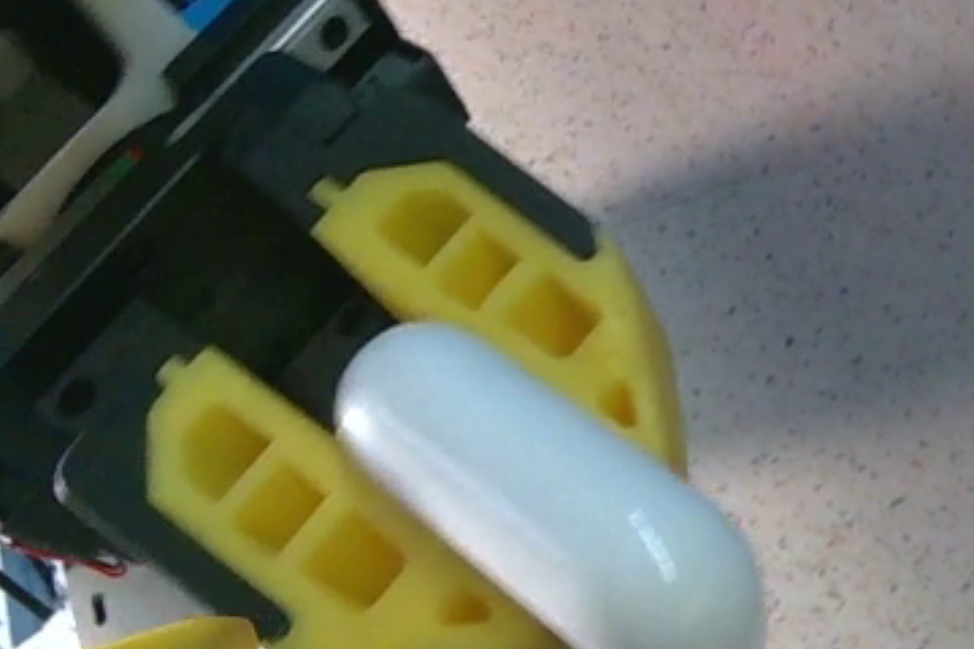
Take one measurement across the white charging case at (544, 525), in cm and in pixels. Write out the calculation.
Physical size ≈ 2.1 cm
Endpoints: (498, 586), (615, 433)
Apparent size = √((615 − 498)² + (586 − 433)²) = 193 px
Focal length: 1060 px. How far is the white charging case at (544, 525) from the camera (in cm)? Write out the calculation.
Distance from the camera = focal length × physical size / apparent size = 1060 × 2.1 / 193 = 11.5 cm
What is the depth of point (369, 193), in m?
0.147
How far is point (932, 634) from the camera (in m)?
0.334
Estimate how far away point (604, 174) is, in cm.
47.1
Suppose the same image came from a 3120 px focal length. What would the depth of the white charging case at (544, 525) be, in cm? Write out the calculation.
Distance from the camera = focal length × physical size / apparent size = 3120 × 2.1 / 193 = 33.9 cm
